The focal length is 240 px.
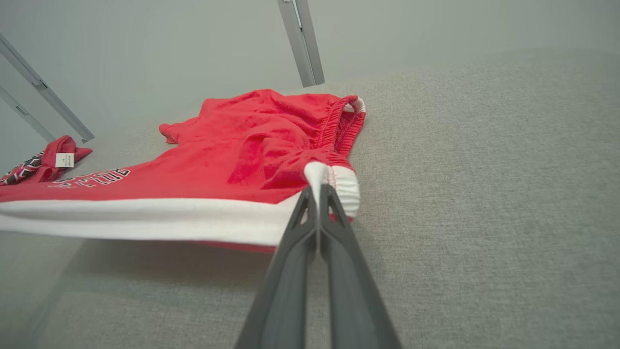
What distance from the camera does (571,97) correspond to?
222mm

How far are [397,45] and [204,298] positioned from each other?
0.701 metres

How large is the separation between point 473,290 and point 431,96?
0.219 metres

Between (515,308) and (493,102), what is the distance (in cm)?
20.6

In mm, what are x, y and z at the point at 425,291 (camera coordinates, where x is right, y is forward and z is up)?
(68, 138, -69)

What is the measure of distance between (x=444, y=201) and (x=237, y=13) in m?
0.695

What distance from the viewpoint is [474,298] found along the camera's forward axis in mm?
129

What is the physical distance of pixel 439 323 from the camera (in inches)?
5.00

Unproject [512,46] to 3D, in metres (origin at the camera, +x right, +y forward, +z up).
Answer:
(0.513, 0.580, 0.322)

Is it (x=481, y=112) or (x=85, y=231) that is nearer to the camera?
(x=85, y=231)

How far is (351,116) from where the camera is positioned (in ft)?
0.841

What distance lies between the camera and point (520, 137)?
19.8cm

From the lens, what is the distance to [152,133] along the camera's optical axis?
16.93 inches

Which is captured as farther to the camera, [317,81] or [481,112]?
[317,81]

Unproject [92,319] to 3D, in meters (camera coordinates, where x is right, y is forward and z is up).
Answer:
(-0.178, 0.187, -0.120)

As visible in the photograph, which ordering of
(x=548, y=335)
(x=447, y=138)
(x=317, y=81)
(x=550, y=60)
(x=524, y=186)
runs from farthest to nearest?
1. (x=317, y=81)
2. (x=550, y=60)
3. (x=447, y=138)
4. (x=524, y=186)
5. (x=548, y=335)

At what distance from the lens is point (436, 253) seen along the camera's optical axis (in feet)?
0.491

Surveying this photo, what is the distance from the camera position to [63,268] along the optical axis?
9.24 inches

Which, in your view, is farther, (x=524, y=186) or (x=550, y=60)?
(x=550, y=60)

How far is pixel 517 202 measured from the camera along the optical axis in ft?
0.518

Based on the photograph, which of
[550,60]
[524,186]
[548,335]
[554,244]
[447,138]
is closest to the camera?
[548,335]

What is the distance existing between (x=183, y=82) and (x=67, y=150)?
437 millimetres

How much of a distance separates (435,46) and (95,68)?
107.4cm
